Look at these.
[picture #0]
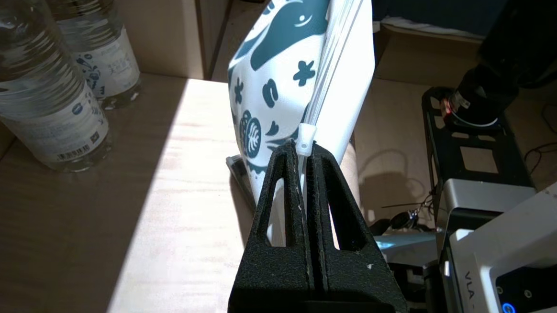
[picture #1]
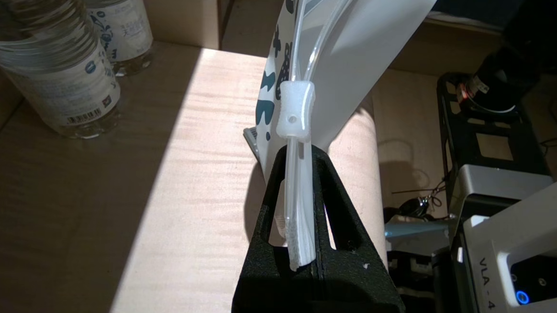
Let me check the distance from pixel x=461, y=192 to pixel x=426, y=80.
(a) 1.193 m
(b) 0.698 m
a
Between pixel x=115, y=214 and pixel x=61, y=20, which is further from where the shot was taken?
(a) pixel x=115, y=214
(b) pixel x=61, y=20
a
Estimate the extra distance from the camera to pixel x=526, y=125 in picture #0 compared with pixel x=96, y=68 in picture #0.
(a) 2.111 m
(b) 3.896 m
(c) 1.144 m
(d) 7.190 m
c
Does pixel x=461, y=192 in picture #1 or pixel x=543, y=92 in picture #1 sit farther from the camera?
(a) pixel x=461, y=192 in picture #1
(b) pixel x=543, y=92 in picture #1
b
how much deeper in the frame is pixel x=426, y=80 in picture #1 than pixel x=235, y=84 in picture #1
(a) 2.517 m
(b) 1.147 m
b
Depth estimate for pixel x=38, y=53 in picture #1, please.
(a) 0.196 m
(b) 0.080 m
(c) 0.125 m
a
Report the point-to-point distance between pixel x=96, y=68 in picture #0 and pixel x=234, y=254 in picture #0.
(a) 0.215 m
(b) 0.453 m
a
